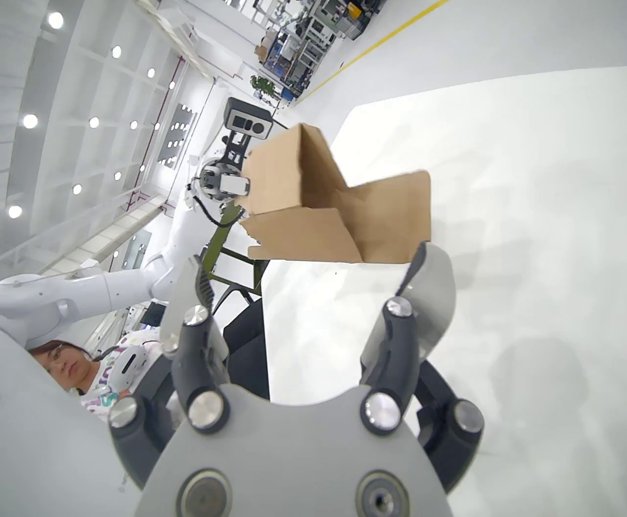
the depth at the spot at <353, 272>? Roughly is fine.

about 0.36 m

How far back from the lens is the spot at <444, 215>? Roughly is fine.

about 0.25 m

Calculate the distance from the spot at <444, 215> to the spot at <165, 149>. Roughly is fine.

about 6.45 m

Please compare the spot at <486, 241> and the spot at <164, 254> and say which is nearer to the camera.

the spot at <486, 241>

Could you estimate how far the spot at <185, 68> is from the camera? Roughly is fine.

about 4.61 m

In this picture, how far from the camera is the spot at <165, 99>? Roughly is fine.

about 4.87 m

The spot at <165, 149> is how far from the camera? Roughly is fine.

about 5.23 m

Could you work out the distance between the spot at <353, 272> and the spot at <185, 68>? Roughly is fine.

about 6.21 m

